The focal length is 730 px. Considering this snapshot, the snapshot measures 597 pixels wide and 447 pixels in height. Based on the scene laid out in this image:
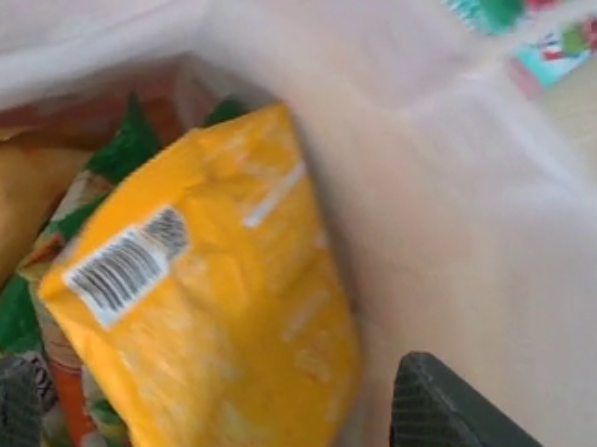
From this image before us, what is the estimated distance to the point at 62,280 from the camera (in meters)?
0.181

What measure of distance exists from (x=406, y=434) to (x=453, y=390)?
0.035 ft

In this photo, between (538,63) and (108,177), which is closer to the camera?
(108,177)

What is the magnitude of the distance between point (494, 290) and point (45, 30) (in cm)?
13.7

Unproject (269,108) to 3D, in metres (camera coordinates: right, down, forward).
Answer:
(-0.011, -0.043, 0.267)

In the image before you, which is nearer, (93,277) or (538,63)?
(93,277)

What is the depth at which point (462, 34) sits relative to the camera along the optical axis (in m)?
0.158

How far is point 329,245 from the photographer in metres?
0.279

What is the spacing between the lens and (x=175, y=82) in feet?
1.036

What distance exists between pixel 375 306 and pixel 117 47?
14.3 cm

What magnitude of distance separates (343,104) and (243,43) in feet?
0.139

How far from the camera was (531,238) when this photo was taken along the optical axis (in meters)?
0.183

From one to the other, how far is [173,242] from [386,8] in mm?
92

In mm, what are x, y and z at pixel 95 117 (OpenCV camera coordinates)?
(-89, -46, 306)

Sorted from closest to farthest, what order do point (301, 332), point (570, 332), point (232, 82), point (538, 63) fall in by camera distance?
point (570, 332), point (301, 332), point (232, 82), point (538, 63)

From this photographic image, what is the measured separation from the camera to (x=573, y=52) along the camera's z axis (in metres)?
0.432

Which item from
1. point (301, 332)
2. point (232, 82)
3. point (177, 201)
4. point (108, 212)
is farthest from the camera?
point (232, 82)

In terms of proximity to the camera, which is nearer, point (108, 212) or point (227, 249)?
point (108, 212)

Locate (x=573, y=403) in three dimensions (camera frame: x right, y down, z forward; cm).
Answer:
(6.1, 4.0, 17.7)

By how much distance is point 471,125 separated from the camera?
17.7cm

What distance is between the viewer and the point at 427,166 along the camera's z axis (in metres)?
0.206

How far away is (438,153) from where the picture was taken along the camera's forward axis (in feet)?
0.647

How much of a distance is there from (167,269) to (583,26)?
0.331m
